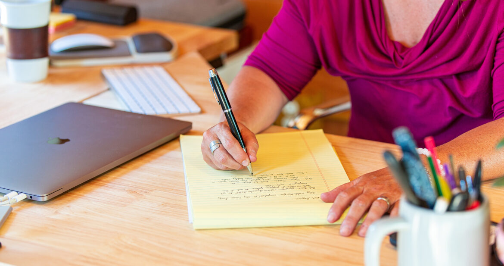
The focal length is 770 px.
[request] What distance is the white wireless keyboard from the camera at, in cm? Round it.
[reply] 129 centimeters, roughly.
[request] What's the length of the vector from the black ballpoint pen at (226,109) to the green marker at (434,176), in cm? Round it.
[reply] Close to 37 centimeters.
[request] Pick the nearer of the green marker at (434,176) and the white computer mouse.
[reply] It's the green marker.
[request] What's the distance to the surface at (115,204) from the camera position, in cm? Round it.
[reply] About 92 centimeters.
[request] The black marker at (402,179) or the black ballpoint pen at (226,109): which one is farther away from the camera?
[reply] The black ballpoint pen is the farther one.
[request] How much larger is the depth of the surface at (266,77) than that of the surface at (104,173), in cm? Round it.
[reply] The surface at (266,77) is farther by 25 centimeters.
